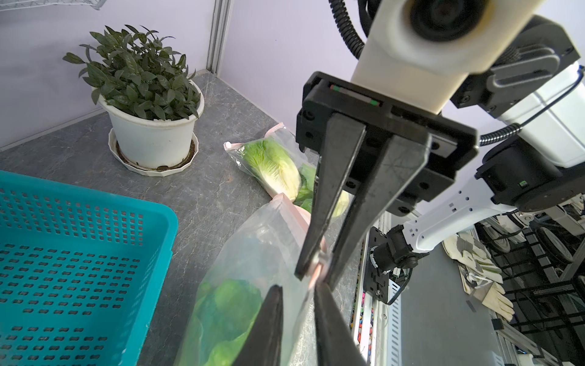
[INFO] pre-approach fingertip alignment for the potted plant at (151, 95) (millimetres): left 242 and up 52
[INFO] gripper advance to level with the potted plant at (151, 95) (millimetres): 308
